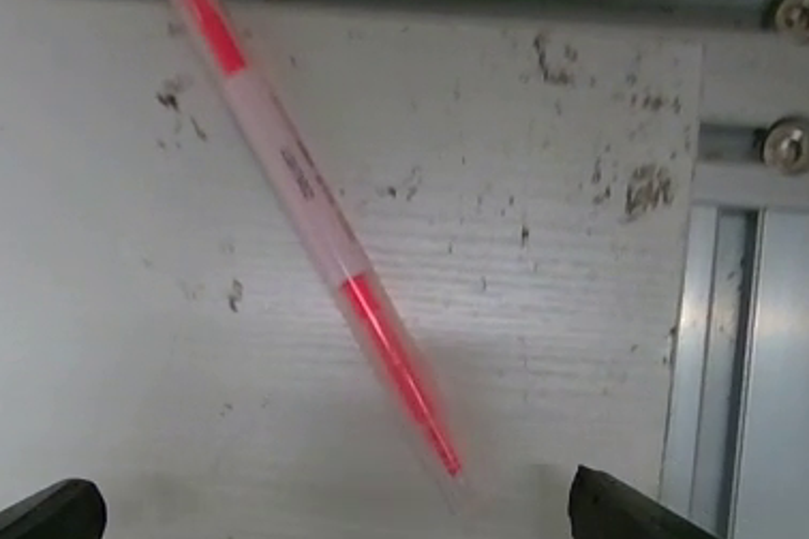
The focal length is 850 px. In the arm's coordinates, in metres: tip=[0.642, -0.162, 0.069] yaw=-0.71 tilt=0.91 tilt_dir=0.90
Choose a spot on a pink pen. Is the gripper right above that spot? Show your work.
Pink pen: at (339, 255)
Going straight down, the gripper lands at: (347, 479)
Offset right in the picture: about -0.001 m
Offset up in the picture: about 0.048 m
Picture right, in the arm's axes = (cos(yaw), sin(yaw)) = (cos(-0.71), sin(-0.71)) = (0.758, -0.652)
Picture up, in the arm's axes = (-sin(yaw), cos(yaw)) = (0.652, 0.758)
Move = offset right * picture right + offset up * picture up = -0.001 * (0.758, -0.652) + 0.048 * (0.652, 0.758) = (0.031, 0.037) m
Target = tip + move = (0.642, -0.162) + (0.031, 0.037) = (0.673, -0.125) m
Length of the move = sqrt(0.031^2 + 0.037^2) = 0.048 m
Lined up (within 0.02 m)? 0.048 >= 0.02, so no
